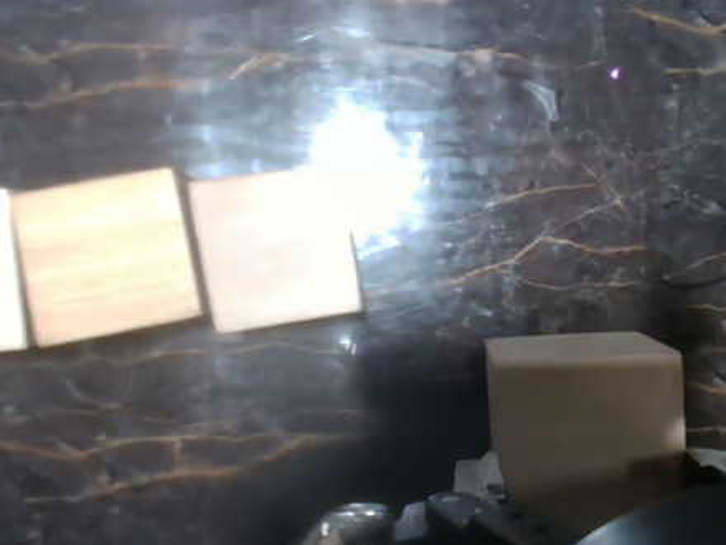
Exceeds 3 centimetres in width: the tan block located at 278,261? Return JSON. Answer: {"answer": true}
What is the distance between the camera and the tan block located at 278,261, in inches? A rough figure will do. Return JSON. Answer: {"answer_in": 9}
